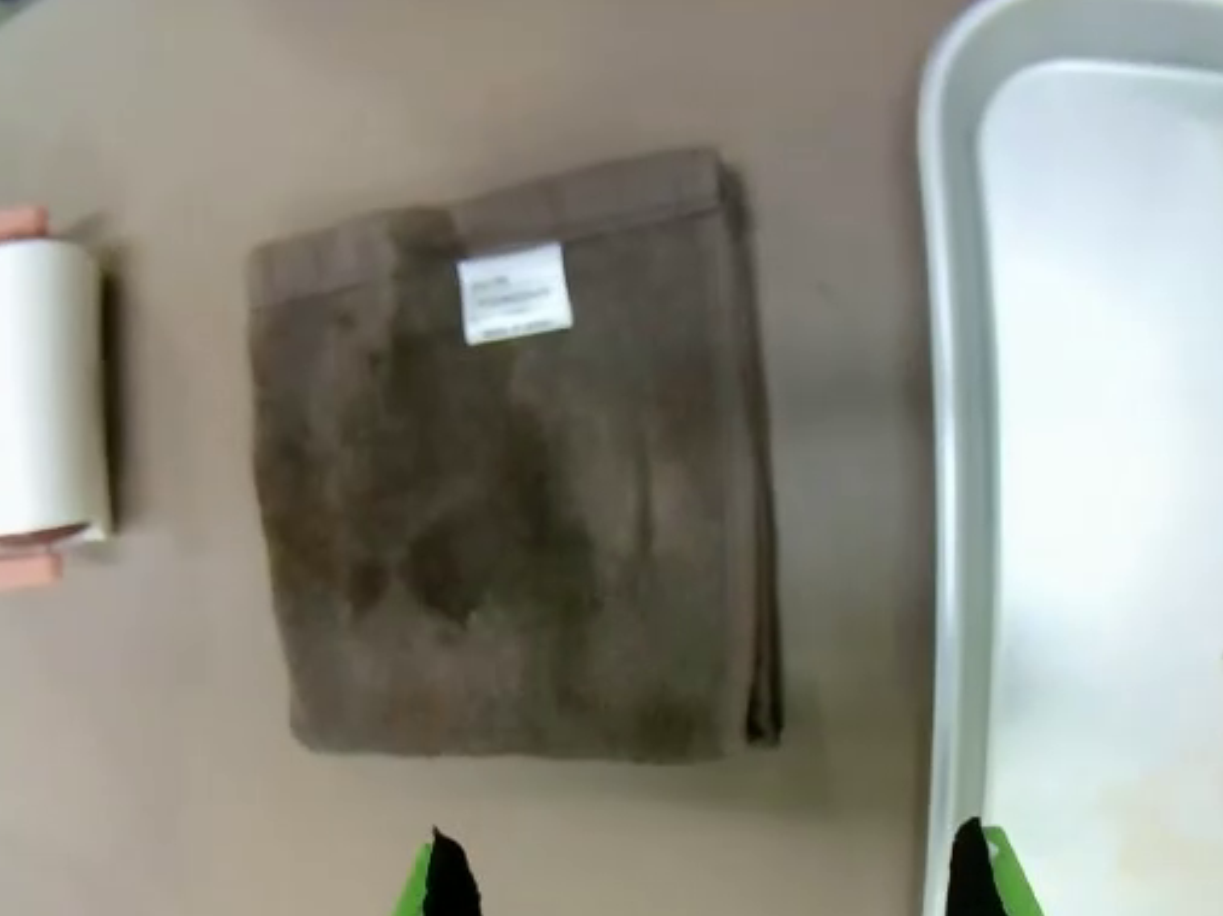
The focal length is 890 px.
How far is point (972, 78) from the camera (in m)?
0.19
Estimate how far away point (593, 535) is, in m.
0.24
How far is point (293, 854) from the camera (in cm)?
29.6
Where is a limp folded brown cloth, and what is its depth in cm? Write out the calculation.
Position in the image: (520, 479)
Endpoints: (484, 196), (543, 754)
Span in the image = √((543 − 484)² + (754 − 196)²) = 561 px
True span ≈ 15.9 cm
Depth = focal length × true span ÷ span in the image = 890 × 15.9 ÷ 561 = 25.2 cm
